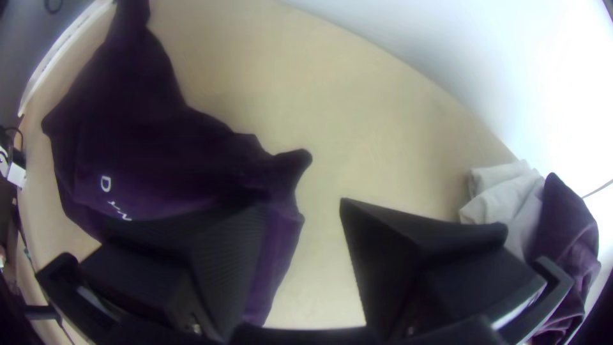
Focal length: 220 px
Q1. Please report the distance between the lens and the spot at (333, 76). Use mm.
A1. 273 mm

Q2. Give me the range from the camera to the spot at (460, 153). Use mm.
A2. 244 mm

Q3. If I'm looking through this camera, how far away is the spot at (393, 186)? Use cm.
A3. 22.0 cm

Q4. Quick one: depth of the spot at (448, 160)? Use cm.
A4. 23.9 cm

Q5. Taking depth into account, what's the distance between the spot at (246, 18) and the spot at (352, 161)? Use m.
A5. 0.287 m

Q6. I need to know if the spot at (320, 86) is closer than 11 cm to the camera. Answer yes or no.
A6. no

